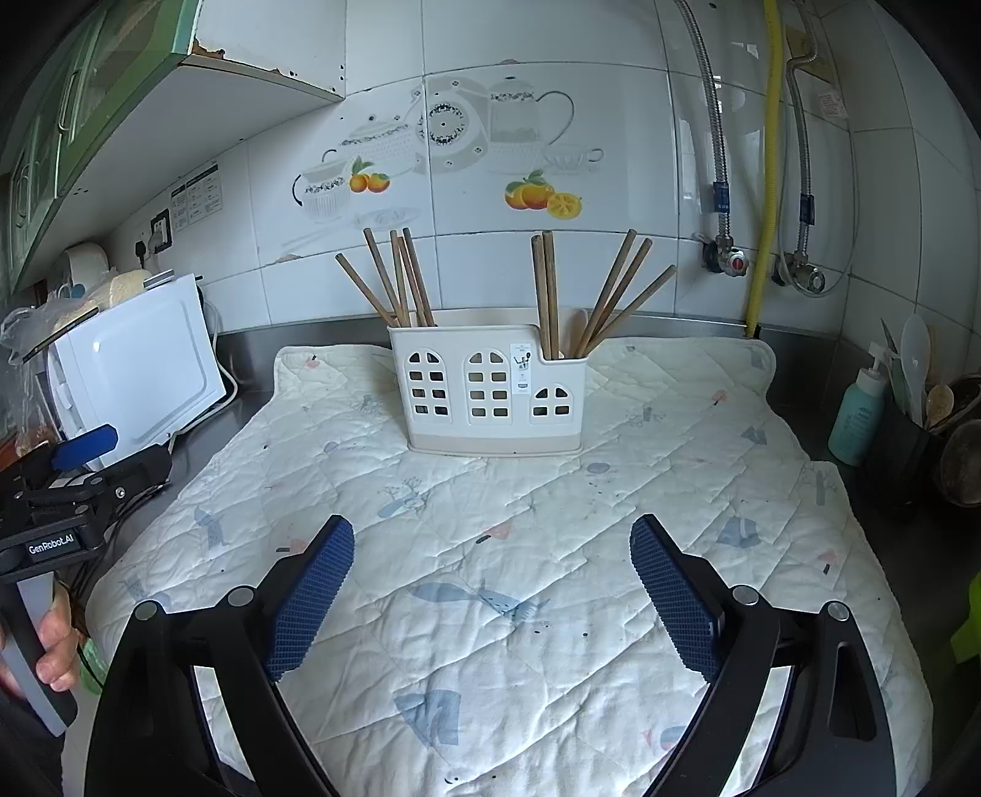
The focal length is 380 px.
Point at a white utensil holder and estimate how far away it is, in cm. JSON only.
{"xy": [471, 400], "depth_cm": 37.6}
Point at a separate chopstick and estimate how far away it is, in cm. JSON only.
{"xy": [631, 308], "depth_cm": 32.7}
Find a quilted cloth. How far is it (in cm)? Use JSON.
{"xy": [492, 648], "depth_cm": 21.4}
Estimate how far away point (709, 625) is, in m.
0.057
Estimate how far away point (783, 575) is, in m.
0.218
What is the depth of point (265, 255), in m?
0.524
